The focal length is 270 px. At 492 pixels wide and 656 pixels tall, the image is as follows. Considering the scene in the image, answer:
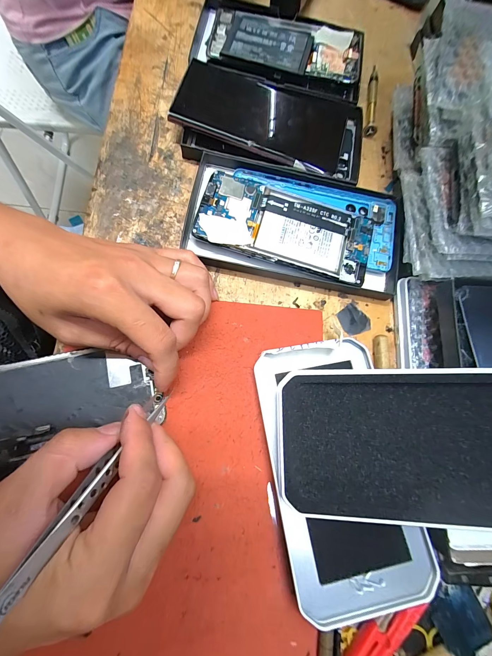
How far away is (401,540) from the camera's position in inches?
7.25

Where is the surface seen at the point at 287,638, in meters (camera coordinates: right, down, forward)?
(0.027, 0.203, 0.178)

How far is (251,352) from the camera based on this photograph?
221 mm

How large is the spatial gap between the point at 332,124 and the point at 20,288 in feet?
0.974

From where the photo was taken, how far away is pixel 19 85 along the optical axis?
1.919 ft

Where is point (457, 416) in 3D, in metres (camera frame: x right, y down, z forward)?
(0.138, 0.058, 0.177)

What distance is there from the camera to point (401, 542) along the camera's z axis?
7.23 inches

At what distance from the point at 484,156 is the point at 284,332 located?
0.553 ft

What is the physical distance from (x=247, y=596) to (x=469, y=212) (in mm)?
295

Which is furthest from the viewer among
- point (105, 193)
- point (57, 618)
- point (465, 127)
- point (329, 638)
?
point (105, 193)

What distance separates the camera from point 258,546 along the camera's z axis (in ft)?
0.621

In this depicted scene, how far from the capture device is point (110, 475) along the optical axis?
14.6cm

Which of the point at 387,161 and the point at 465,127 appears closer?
the point at 465,127

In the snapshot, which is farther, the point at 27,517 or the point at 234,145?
the point at 234,145

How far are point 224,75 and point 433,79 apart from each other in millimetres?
179

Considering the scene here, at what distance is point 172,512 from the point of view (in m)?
0.146

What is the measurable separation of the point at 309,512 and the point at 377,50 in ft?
1.546

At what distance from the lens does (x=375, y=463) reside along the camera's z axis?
0.595 ft

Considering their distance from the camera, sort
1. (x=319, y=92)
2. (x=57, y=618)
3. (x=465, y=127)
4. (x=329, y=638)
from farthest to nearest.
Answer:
(x=319, y=92), (x=465, y=127), (x=329, y=638), (x=57, y=618)

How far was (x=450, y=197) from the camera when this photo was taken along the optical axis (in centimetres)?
19.8

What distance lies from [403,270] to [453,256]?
0.139ft

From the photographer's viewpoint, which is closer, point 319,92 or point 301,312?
point 301,312

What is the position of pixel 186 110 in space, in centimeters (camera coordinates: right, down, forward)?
(-5.2, -19.0, 23.9)
